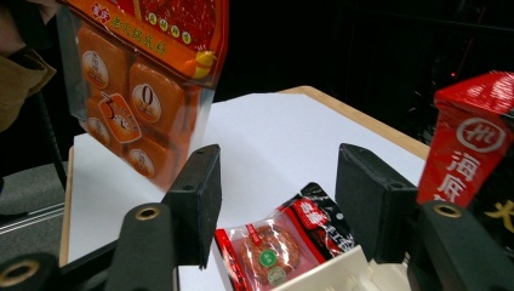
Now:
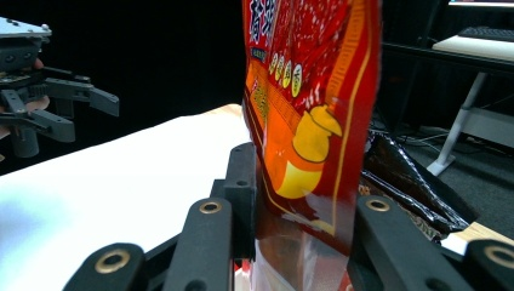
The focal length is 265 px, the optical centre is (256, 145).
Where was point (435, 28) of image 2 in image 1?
out of view
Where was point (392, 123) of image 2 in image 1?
hidden
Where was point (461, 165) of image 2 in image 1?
out of view
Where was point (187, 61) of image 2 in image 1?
[256, 44]
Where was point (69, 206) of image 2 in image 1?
hidden
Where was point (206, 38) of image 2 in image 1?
[278, 21]
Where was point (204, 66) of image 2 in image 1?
[272, 50]
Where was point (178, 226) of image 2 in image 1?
[253, 201]
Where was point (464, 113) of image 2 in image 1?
out of view
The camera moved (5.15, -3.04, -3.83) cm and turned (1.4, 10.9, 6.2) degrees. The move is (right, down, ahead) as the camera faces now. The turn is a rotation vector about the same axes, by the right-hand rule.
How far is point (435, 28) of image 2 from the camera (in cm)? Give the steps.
Same point in image 1: out of view, so can't triangulate
Estimated depth ~ 138.0 cm
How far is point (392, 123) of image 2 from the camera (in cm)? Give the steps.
Same point in image 1: hidden, so can't triangulate
Estimated depth ~ 172.0 cm
